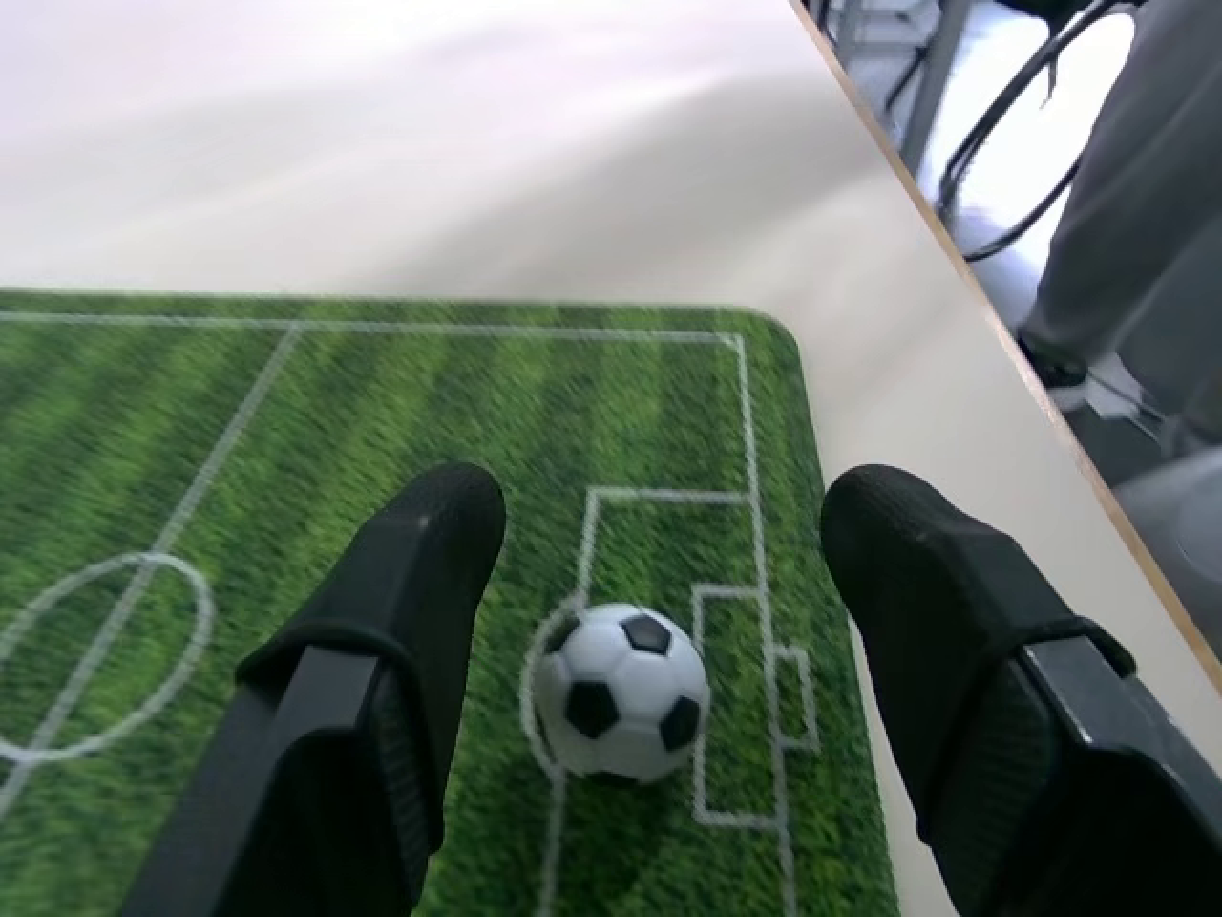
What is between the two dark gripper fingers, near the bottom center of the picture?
A small soccer ball

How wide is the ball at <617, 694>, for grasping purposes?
24 mm

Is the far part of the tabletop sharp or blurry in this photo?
The far part of the tabletop looks soft and blurry.

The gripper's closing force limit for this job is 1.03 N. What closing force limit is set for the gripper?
1.03 N

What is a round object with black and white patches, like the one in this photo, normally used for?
Playing soccer

